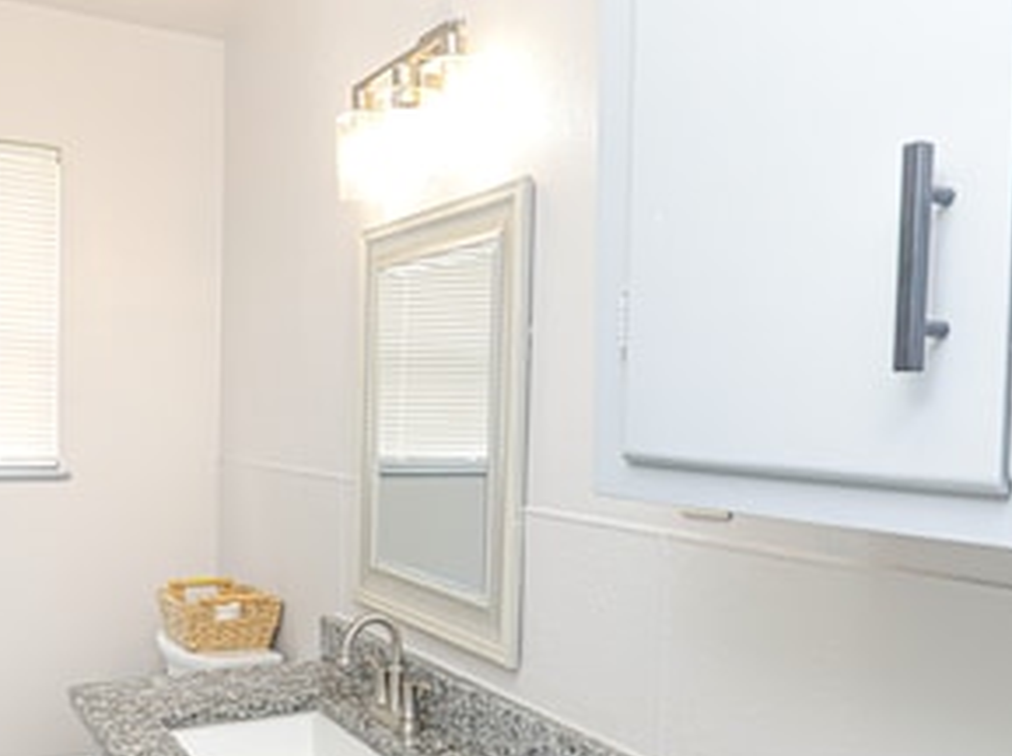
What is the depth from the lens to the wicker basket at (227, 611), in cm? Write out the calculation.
Edge pixels: (158, 611), (283, 611)
Actual size across the view ≈ 30.6 cm
Apparent size = 283 − 158 = 125 px
Focal length ≈ 1030 px
Distance from the camera = focal length × actual size / apparent size = 1030 × 30.6 / 125 = 252.1 cm
